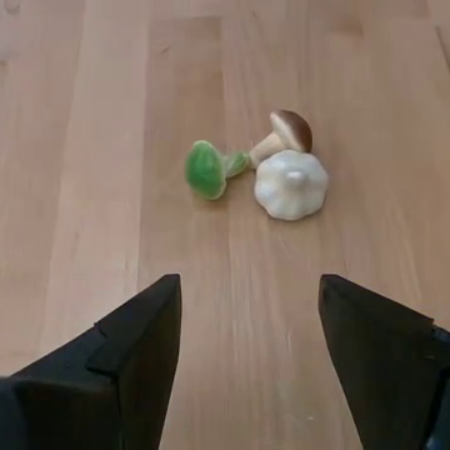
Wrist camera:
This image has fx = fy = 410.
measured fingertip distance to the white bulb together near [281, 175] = 101 mm
